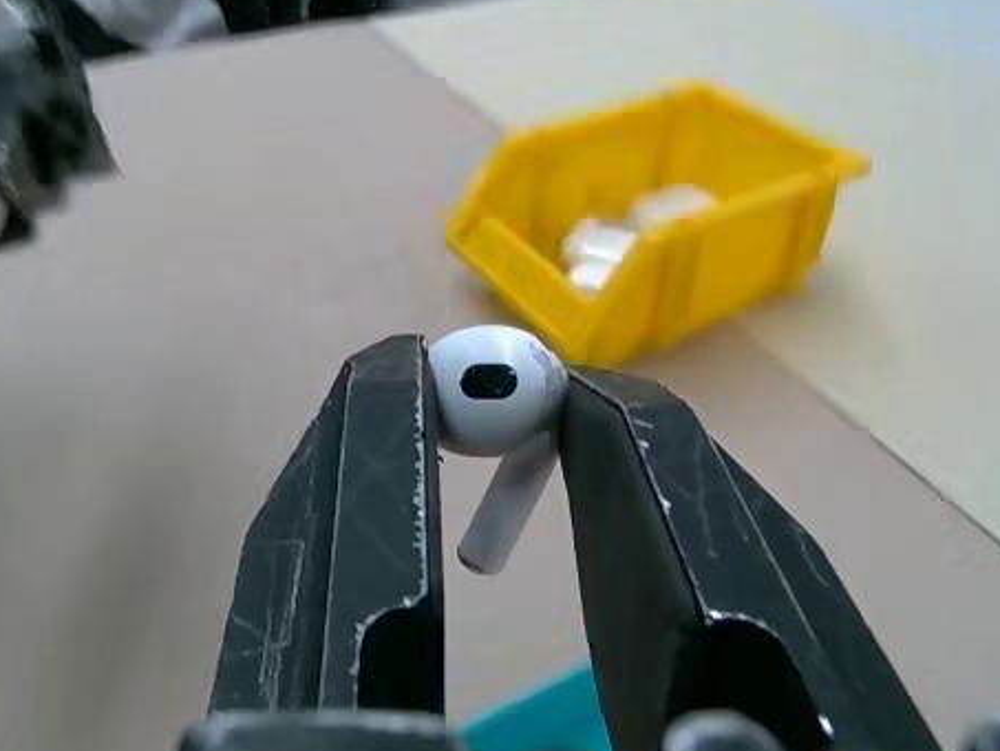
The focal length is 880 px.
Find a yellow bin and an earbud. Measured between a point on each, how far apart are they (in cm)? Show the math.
Yellow bin: pixel (694, 270), depth ≈ 37.6 cm
Earbud: pixel (502, 385), depth ≈ 9.7 cm
Gap in the image plane ≈ 11.0 cm
Depth gap = 37.6 - 9.7 = 27.9 cm
Straight-line distance = √(gap in the image plane² + depth gap²) = √(11.0² + 27.9²) = 30.0 cm
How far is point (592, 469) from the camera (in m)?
0.08
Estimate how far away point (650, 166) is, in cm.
48.3
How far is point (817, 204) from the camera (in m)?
0.40
